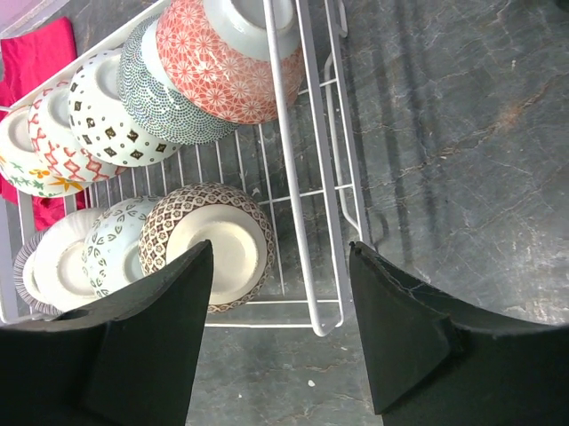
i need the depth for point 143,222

Approximately 29.5 centimetres.

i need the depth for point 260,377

Approximately 37.6 centimetres.

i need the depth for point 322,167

Approximately 21.2 centimetres.

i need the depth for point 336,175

Approximately 32.1 centimetres.

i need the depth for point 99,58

Approximately 30.1 centimetres.

